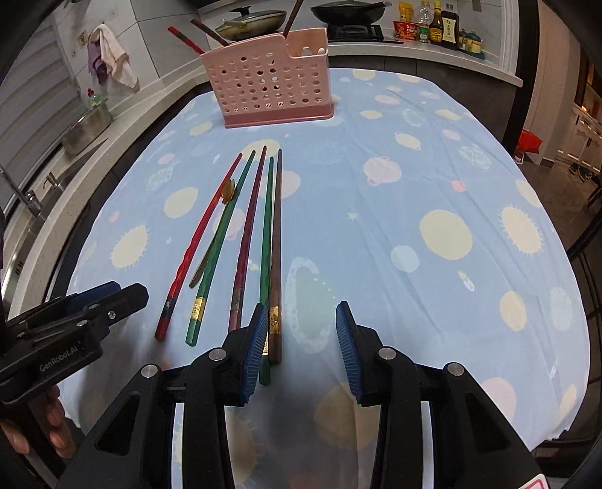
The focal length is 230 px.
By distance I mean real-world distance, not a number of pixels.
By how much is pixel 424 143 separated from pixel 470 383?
28.8 centimetres

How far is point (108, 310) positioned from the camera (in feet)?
0.34

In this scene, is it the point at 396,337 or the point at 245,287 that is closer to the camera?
the point at 396,337

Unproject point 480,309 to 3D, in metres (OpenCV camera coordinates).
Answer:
(0.134, 0.043, 0.135)

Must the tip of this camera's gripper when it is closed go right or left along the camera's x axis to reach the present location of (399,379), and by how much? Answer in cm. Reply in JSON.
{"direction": "right", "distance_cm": 3.1}

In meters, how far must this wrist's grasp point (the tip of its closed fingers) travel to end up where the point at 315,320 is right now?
0.03

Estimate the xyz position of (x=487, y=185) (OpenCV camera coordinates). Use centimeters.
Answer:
(21.4, -7.8, 19.8)

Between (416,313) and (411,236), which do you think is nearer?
(416,313)

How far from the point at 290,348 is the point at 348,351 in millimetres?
63

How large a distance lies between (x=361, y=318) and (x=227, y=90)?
0.36 metres

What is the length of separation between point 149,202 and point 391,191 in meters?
0.30

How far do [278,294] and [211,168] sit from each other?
0.674 ft

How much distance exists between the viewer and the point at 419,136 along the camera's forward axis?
0.848 ft

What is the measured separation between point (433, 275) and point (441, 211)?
0.232 feet

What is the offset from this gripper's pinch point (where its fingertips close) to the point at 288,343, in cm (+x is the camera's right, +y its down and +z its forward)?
(-1.1, 2.5, 1.9)

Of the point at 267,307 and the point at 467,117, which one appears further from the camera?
the point at 467,117

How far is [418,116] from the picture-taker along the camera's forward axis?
29.1 centimetres

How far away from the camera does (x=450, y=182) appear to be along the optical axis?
0.21m

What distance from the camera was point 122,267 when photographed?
8.30 inches

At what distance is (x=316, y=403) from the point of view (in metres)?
0.12

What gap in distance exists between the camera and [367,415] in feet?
0.37

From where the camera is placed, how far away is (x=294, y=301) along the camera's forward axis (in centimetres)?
16.5

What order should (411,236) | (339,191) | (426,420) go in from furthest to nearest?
(339,191)
(411,236)
(426,420)

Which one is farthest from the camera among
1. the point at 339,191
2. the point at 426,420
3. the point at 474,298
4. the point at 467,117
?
the point at 467,117

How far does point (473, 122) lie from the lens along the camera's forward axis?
0.28 m

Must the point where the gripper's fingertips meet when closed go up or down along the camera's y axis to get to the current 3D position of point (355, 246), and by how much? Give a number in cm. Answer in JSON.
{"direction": "up", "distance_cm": 4.1}

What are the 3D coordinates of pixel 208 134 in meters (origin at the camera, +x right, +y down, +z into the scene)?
(-0.163, -0.206, 0.343)
